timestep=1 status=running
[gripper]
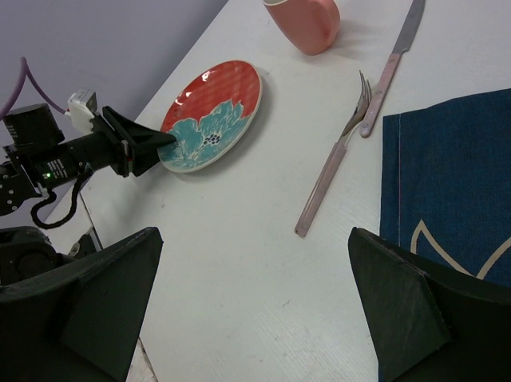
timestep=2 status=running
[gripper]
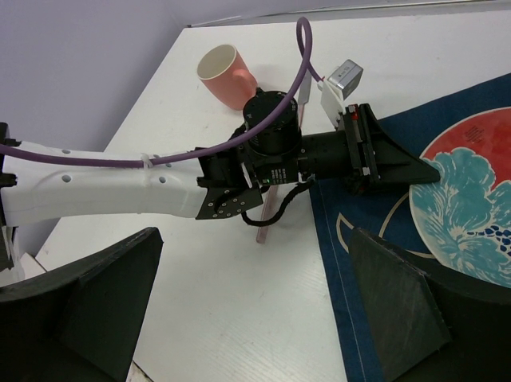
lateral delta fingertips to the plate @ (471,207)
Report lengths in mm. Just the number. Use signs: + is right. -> +244
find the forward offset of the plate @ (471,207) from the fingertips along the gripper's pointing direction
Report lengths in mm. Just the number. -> 133
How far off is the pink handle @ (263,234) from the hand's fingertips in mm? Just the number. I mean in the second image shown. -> 319
